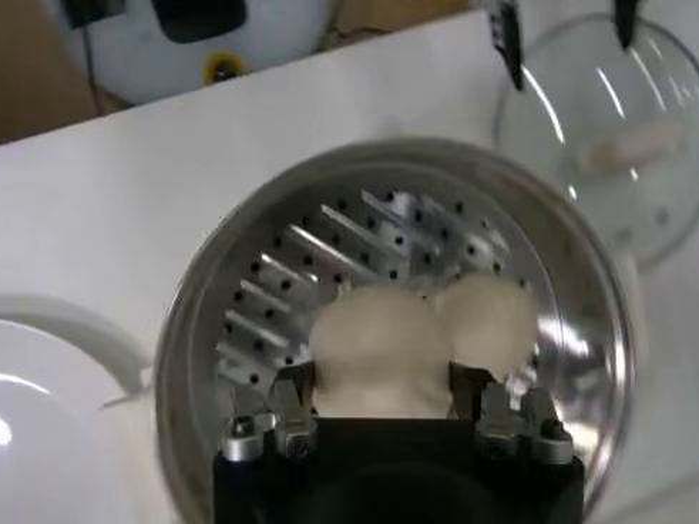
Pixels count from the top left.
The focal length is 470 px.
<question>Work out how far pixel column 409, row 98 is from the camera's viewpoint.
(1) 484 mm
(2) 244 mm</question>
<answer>(1) 484 mm</answer>
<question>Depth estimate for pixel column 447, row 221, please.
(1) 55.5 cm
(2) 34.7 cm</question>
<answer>(2) 34.7 cm</answer>
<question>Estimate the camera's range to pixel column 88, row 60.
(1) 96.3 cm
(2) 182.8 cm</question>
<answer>(1) 96.3 cm</answer>
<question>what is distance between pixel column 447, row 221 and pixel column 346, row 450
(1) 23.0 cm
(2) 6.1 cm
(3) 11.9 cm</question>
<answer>(1) 23.0 cm</answer>
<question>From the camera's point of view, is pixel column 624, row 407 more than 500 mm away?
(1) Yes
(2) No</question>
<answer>(2) No</answer>
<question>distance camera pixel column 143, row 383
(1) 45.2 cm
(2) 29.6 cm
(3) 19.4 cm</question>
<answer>(1) 45.2 cm</answer>
